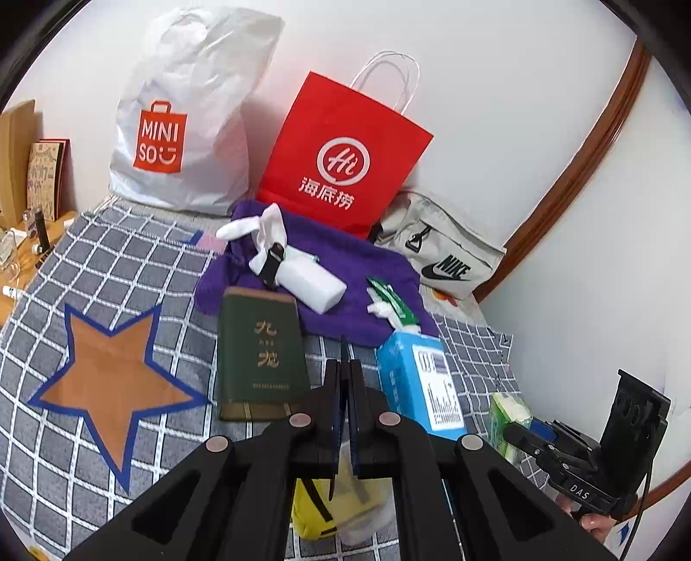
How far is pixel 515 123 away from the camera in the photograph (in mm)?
430

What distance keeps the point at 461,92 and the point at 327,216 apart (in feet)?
1.33

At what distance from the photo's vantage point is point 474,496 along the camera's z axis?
4.2 cm

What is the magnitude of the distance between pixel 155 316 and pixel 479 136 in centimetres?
69.2

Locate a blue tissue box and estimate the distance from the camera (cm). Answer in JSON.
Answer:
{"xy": [421, 379], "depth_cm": 29.9}

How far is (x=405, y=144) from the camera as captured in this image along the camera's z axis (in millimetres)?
372

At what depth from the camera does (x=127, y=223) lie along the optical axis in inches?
11.08

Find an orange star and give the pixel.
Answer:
[112,379]

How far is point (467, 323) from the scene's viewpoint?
1.904 feet

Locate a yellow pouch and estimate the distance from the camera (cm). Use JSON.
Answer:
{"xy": [313, 509], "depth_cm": 17.1}

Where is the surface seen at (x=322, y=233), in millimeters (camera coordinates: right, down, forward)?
(-34, -120, 465)

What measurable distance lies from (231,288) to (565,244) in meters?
0.83

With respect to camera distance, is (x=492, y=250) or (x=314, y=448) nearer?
(x=314, y=448)

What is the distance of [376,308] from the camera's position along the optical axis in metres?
0.41

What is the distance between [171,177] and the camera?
11.26 inches

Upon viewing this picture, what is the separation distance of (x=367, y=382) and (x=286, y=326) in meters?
0.14

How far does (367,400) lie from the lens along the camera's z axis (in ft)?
0.28

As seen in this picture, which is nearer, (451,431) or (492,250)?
(451,431)

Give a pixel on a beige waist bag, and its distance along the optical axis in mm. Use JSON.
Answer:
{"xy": [440, 254], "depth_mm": 525}

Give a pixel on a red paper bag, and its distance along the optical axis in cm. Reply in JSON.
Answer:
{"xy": [341, 159], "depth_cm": 38.6}

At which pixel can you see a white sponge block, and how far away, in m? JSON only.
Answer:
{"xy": [313, 282], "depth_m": 0.324}

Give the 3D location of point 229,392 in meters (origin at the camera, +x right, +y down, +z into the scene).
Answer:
(-0.086, 0.072, 0.184)

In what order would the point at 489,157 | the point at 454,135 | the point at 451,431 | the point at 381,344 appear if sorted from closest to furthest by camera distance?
the point at 451,431 < the point at 381,344 < the point at 454,135 < the point at 489,157
